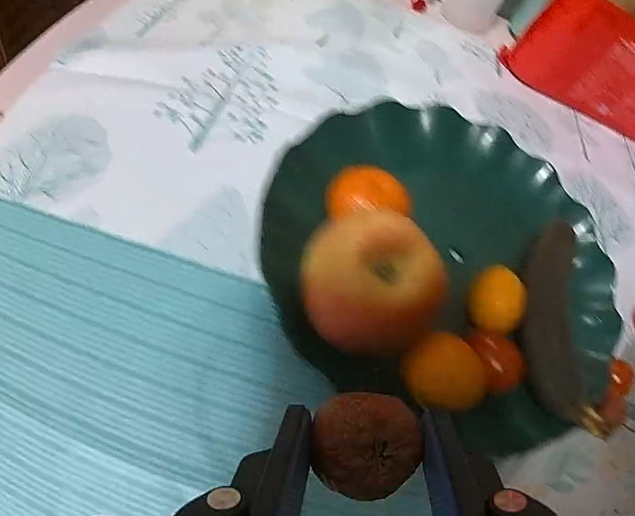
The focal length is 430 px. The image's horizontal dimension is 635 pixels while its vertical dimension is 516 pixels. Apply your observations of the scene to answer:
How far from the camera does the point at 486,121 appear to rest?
1.148 feet

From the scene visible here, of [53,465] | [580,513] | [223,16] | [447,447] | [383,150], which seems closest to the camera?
[447,447]

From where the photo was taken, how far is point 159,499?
0.169 metres

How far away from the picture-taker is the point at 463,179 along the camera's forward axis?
0.295 m

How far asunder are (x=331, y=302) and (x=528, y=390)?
0.408 feet

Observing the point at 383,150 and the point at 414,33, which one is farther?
the point at 414,33

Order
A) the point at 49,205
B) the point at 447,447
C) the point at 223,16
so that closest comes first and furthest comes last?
the point at 447,447, the point at 49,205, the point at 223,16

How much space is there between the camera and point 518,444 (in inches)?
7.37

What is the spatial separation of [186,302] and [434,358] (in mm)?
130

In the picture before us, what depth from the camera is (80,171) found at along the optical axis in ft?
0.826

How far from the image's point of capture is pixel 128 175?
0.255 metres

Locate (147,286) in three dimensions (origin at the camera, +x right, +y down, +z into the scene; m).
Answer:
(-0.093, 0.013, 0.221)

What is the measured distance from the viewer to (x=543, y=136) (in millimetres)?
362

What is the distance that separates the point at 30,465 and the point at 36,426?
2.1cm

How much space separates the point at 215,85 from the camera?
1.019ft

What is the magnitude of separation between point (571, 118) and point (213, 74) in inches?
14.43

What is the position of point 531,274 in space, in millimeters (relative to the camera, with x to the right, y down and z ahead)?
(127, 8, 234)

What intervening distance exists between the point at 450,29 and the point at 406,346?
411 mm

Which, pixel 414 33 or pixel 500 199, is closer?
pixel 500 199

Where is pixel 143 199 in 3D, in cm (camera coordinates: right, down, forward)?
(-10.6, -3.7, 24.8)

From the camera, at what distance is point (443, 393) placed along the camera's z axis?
179mm

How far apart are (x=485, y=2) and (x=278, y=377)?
1.523 feet

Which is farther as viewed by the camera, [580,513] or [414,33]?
[414,33]
